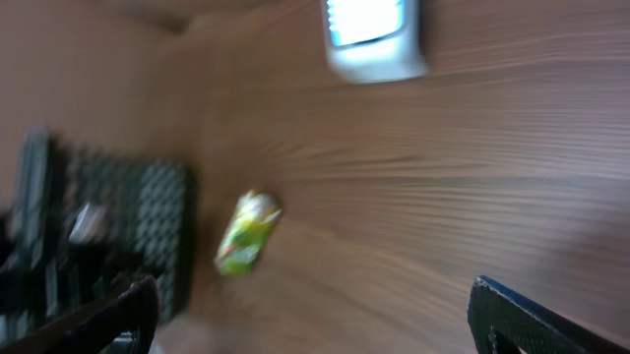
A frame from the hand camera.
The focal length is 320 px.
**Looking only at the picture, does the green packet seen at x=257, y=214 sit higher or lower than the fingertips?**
The green packet seen at x=257, y=214 is higher in the picture.

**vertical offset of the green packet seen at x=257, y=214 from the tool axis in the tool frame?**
For the arm to point straight at the green packet seen at x=257, y=214, its up/down shift in the end effector's frame is 18.8 centimetres down.

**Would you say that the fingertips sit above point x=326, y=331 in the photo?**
Yes.

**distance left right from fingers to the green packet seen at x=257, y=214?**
8.7 centimetres left to line up with the green packet seen at x=257, y=214.

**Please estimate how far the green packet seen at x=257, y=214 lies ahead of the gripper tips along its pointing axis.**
Approx. 35.1 centimetres.

